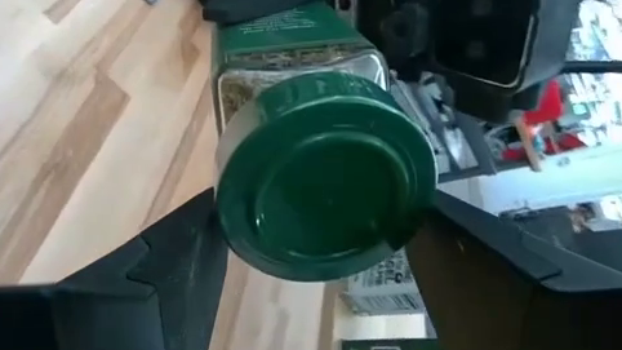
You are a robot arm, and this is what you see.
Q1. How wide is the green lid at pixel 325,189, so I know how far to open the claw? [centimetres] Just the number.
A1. 4.3

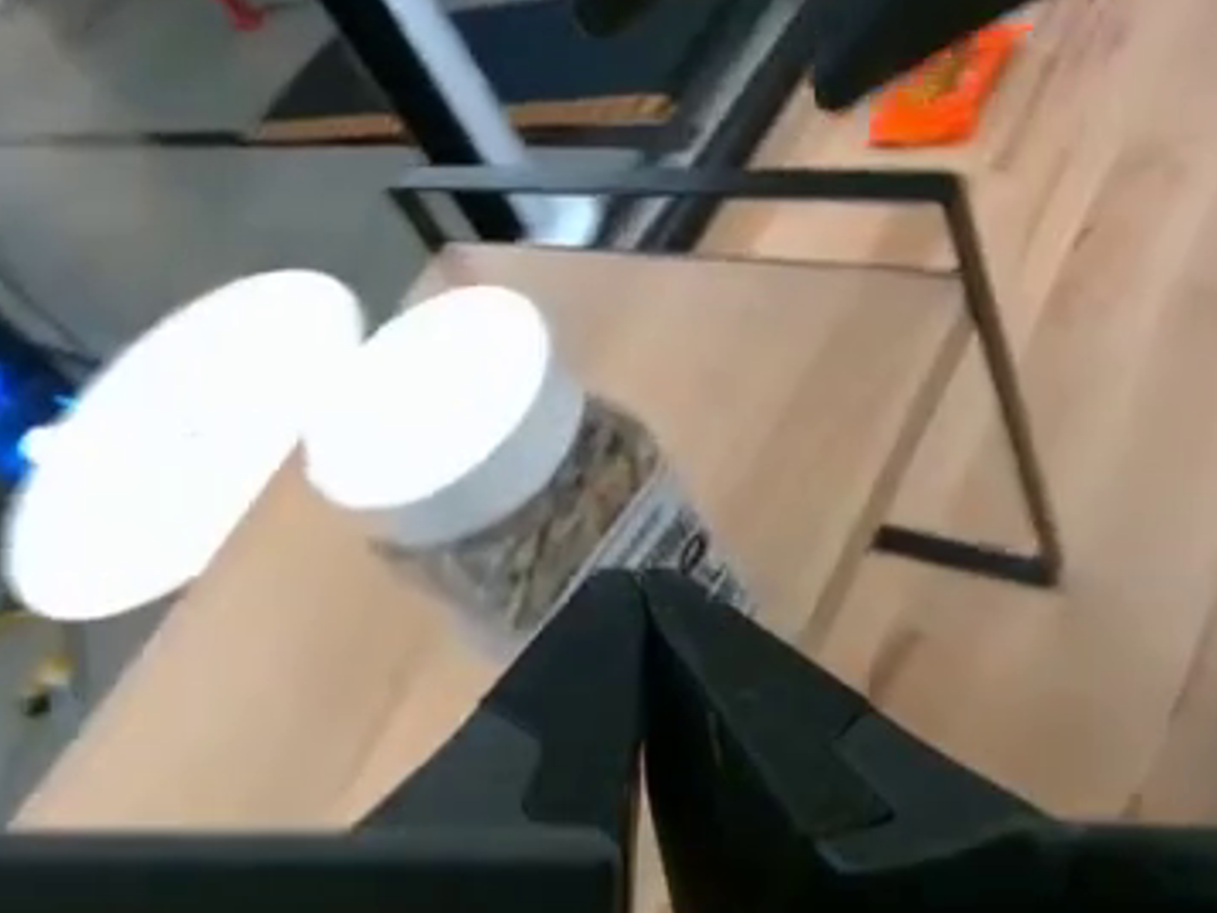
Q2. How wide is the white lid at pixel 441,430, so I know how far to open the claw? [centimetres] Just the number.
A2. 4.1

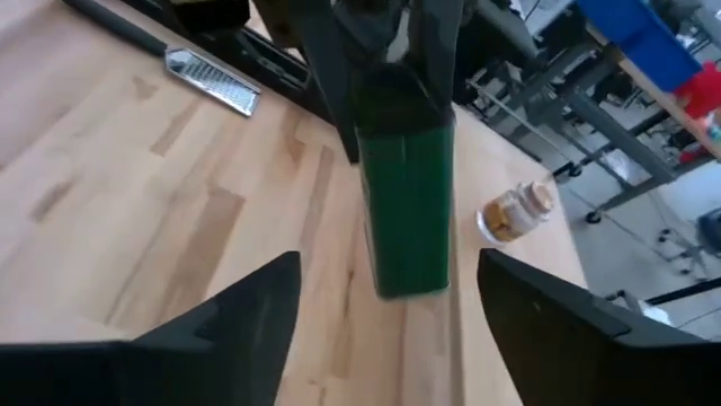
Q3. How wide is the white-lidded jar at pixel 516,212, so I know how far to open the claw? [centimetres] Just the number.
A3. 4.0

